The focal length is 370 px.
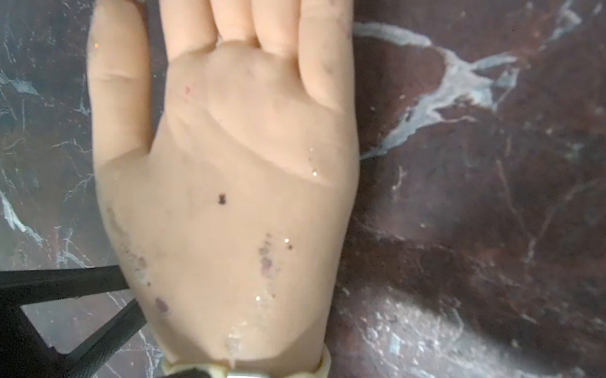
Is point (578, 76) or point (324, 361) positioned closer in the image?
point (578, 76)

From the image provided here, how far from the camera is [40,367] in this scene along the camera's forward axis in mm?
165

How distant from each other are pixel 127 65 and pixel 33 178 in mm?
195

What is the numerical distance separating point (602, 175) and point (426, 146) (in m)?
0.041

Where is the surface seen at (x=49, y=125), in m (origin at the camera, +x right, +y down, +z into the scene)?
(-0.155, -0.036, 0.236)

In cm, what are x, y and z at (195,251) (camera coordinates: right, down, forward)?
(-3.2, 1.7, 11.2)

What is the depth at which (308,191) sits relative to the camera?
0.098 meters

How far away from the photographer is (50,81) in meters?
0.225

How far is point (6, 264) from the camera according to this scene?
0.335 meters

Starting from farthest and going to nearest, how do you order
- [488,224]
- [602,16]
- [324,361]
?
[324,361], [488,224], [602,16]

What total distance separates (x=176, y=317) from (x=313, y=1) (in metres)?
0.094

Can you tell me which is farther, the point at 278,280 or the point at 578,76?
the point at 278,280

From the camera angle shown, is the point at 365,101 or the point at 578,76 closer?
the point at 578,76

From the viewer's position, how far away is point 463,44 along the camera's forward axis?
0.093 meters

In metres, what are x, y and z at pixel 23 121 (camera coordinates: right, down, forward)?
(-0.186, -0.042, 0.258)

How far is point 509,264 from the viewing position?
0.316 ft

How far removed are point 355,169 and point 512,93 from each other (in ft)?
0.137

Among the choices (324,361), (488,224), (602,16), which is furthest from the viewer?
(324,361)

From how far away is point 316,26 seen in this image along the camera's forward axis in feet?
0.310

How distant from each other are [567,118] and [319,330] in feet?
0.268

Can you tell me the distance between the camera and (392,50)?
0.104 meters

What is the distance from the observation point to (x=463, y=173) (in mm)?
99

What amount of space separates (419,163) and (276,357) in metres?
0.065
